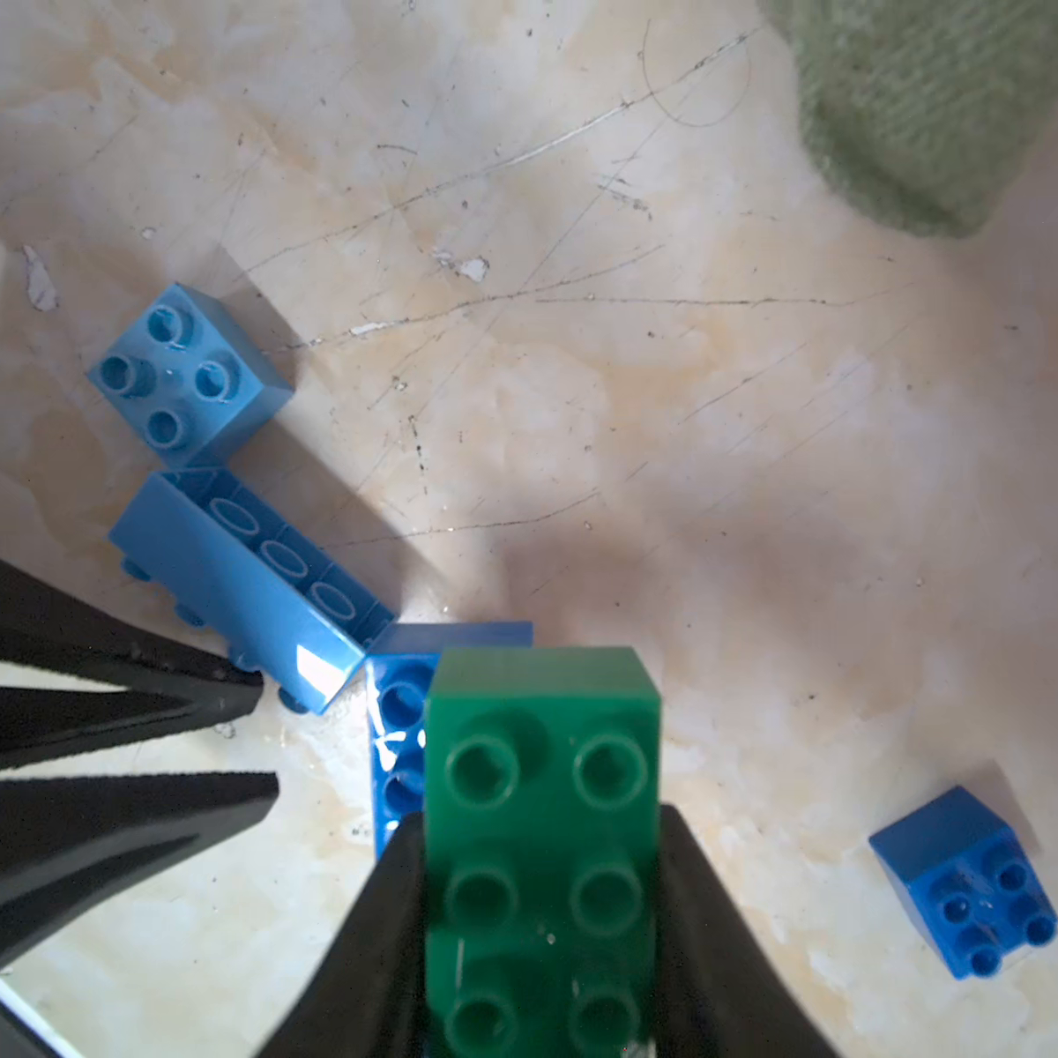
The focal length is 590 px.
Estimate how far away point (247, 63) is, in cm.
15.8
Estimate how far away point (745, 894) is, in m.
0.182
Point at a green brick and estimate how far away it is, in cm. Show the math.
Pixel: (541, 731)
Edges: (423, 852), (658, 852)
Size in the image = 658 − 423 = 235 px
Physical size ≈ 3.2 cm
Depth = focal length × physical size / size in the image = 590 × 3.2 / 235 = 8.0 cm
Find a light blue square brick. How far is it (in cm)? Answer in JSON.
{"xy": [185, 376], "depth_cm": 14.8}
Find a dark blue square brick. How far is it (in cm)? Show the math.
Pixel: (963, 877)
Edges: (910, 918), (1023, 851)
Size in the image = √((1023 − 910)² + (918 − 851)²) = 131 px
Physical size ≈ 3.3 cm
Depth = focal length × physical size / size in the image = 590 × 3.3 / 131 = 14.9 cm
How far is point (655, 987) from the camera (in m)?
0.084
